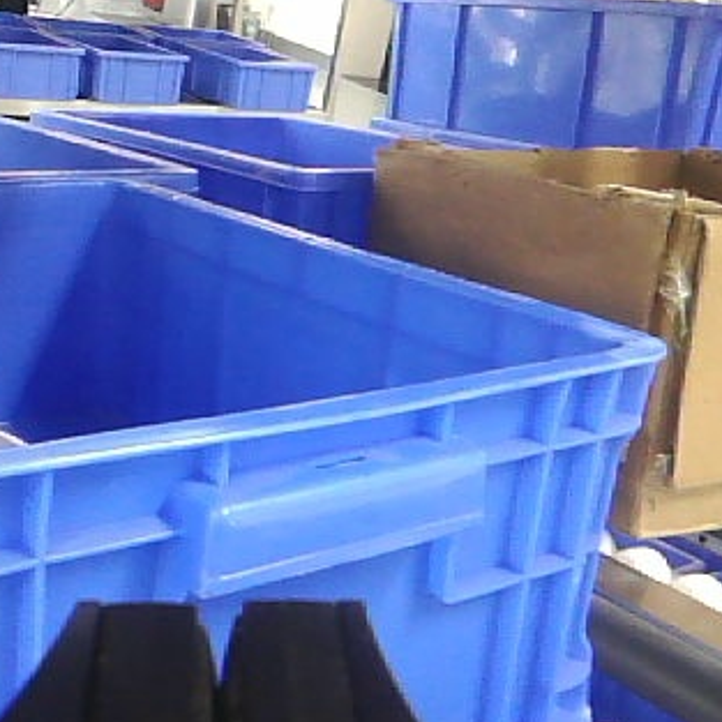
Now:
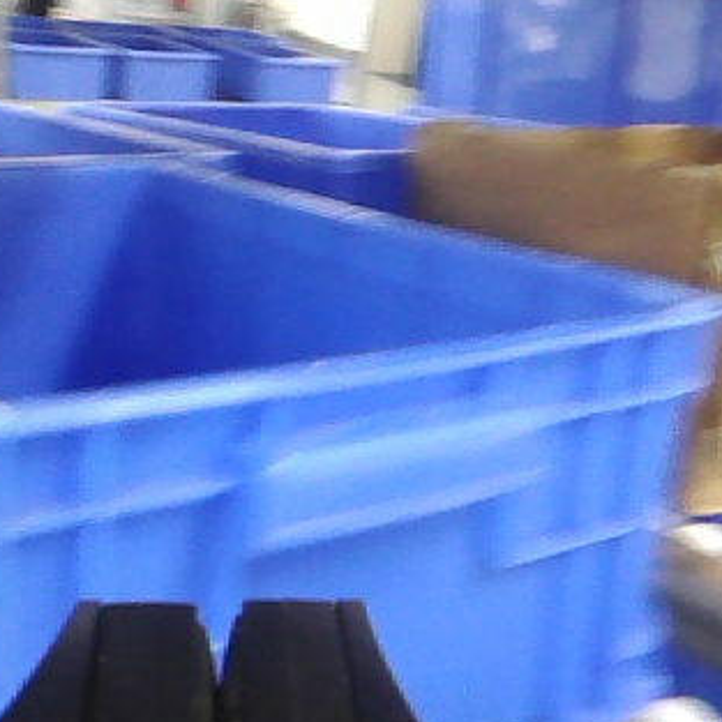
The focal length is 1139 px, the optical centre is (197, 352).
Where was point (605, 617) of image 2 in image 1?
[546, 649]
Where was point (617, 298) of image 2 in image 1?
[561, 340]
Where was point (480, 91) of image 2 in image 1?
[446, 104]
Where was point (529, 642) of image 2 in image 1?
[471, 674]
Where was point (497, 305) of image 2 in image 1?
[449, 337]
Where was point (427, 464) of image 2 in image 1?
[370, 508]
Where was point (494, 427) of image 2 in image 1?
[437, 471]
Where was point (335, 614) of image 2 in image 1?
on the gripper
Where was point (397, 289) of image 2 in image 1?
[354, 317]
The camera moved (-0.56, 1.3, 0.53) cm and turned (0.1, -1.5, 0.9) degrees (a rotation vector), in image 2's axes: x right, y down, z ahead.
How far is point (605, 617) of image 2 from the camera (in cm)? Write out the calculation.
Same point in image 1: (546, 649)
Lens distortion: small
With the camera's turn undone = (546, 649) rotated by (-0.1, 1.5, -0.9) degrees = (584, 648)
Parallax in y = 648 − 617 = 31 px
Pixels from centre = 648 − 352 = 296 px
Depth = (focal length × move down − pixels from centre × move ahead) / parallax = (1139 × 1.3 − 296 × 0.53) / 31 = (1480.7 − 156.88) / 31 = 1323.82 / 31 = 42.7 cm
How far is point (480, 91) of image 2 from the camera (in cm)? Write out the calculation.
Same point in image 1: (446, 104)
Lens distortion: small
With the camera's turn undone = (446, 104) rotated by (-0.1, 1.5, -0.9) degrees = (473, 100)
Parallax in y = 100 − 91 = 9 px, too small to triangulate
Depth by eye ≈ 139.9 cm
